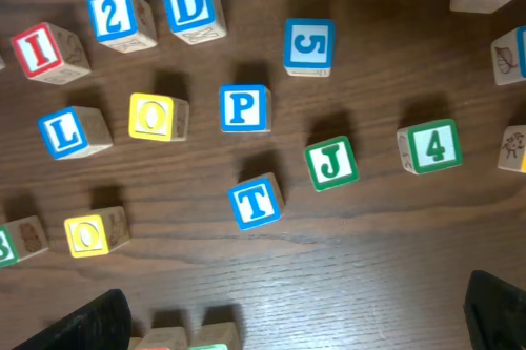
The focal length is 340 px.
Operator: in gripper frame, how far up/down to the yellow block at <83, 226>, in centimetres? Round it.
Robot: down 6
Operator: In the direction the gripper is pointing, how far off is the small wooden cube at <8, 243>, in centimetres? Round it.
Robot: 14
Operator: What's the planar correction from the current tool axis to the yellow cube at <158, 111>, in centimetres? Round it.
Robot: left 9 / up 2
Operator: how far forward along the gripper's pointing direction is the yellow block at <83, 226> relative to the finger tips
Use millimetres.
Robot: 138
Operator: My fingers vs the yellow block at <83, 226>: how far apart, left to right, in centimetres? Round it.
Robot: left 15
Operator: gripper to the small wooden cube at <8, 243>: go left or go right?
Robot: left
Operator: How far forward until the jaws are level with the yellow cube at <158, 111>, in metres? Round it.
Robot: 0.16
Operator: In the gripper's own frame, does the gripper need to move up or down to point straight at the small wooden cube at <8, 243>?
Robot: down
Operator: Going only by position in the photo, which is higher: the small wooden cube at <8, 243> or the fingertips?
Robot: the small wooden cube at <8, 243>
